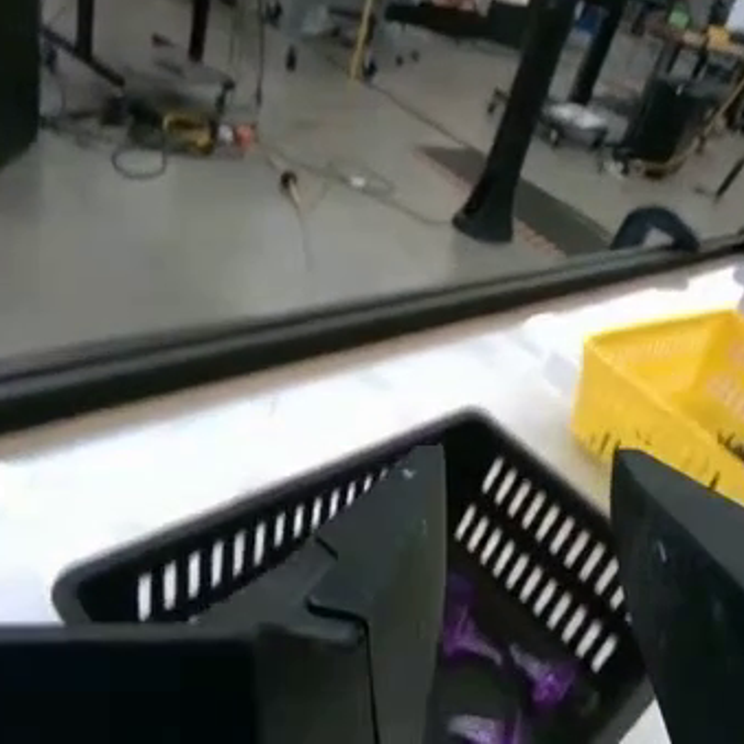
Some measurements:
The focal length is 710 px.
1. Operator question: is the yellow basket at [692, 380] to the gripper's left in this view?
nope
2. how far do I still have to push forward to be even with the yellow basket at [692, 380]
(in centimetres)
31.8 cm
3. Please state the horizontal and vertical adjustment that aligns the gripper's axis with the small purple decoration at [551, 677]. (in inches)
right: 0.7 in, then down: 5.0 in
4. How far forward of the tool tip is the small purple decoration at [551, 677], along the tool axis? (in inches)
3.6 in
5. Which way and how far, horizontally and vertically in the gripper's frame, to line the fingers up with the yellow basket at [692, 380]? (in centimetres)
right: 13.0 cm, then down: 11.1 cm
